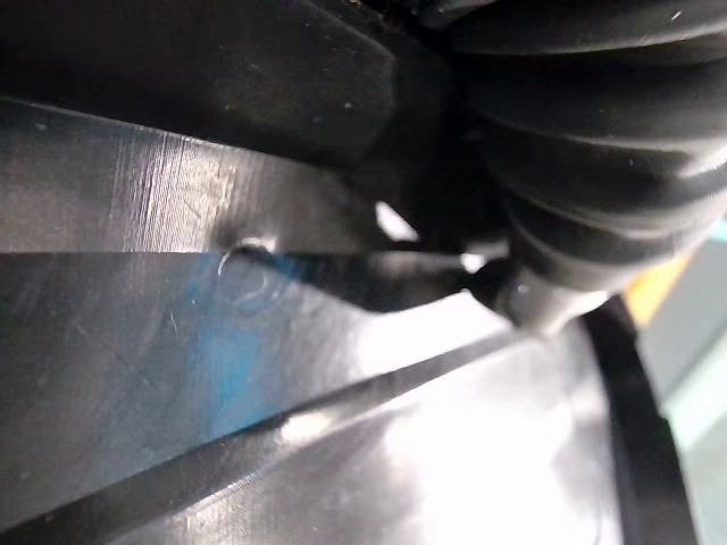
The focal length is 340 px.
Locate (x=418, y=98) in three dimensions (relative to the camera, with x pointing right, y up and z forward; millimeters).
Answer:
(8, 34, 63)

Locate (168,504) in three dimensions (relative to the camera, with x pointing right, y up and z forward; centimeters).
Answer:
(-2.6, -2.8, 4.4)

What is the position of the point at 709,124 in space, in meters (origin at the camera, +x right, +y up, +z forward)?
(0.036, 0.017, 0.036)

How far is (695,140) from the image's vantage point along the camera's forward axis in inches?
1.46

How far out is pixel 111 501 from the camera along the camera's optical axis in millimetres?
41

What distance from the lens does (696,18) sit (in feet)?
0.13

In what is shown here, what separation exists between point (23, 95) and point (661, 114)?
2.58 inches

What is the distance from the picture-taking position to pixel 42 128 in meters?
0.04

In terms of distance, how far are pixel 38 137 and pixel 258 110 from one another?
25mm

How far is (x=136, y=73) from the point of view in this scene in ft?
0.12

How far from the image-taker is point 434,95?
0.213 feet

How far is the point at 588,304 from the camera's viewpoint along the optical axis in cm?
7.0

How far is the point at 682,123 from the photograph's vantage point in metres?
0.04

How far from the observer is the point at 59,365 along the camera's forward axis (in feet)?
0.12
